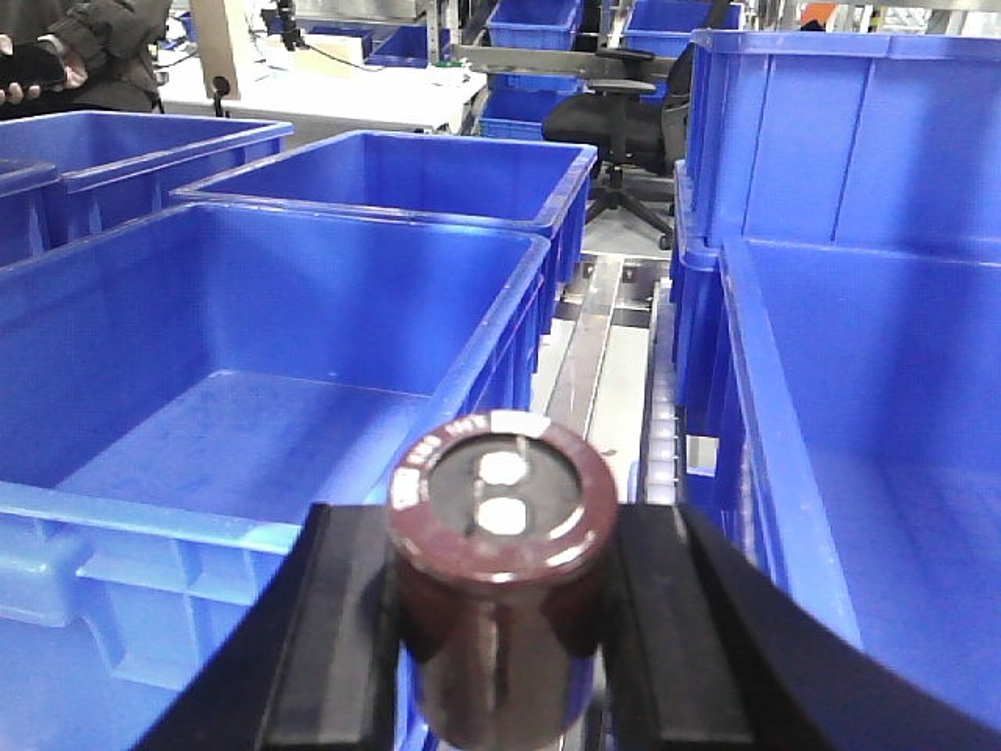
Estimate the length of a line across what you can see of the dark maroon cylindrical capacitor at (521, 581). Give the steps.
Physical size ≈ 2.6 cm
Edge pixels: (399, 581), (604, 581)
Size in the image = 604 − 399 = 205 px
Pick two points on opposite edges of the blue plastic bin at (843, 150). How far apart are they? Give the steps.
Physical size ≈ 14.2 cm
Edge pixels: (843, 35), (843, 243)
Size in the image = 243 − 35 = 208 px
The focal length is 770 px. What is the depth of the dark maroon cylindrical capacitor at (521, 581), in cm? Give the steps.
Distance from the camera = focal length × physical size ÷ size in the image = 770 × 2.6 ÷ 205 = 9.8 cm
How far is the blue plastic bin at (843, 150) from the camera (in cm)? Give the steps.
Distance from the camera = focal length × physical size ÷ size in the image = 770 × 14.2 ÷ 208 = 52.6 cm
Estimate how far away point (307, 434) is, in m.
0.609
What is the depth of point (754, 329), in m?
0.412
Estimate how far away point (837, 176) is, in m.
0.552
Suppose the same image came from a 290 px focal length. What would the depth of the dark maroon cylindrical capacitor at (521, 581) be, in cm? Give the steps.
Distance from the camera = focal length × physical size ÷ size in the image = 290 × 2.6 ÷ 205 = 3.7 cm
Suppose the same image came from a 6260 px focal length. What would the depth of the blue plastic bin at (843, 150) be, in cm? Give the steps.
Distance from the camera = focal length × physical size ÷ size in the image = 6260 × 14.2 ÷ 208 = 427.4 cm
